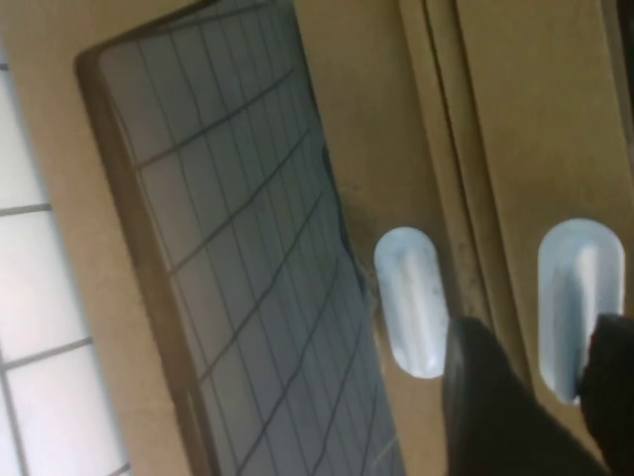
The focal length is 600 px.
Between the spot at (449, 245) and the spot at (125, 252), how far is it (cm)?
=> 11.0 centimetres
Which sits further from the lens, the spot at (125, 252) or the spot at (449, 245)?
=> the spot at (125, 252)
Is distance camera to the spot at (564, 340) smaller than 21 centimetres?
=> yes
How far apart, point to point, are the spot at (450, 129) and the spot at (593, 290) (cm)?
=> 4.7 centimetres
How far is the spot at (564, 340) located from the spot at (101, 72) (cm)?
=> 15.7 centimetres
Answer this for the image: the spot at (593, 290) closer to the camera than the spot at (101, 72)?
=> yes
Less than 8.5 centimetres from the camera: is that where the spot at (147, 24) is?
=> no
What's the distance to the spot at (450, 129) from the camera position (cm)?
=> 14.0 centimetres
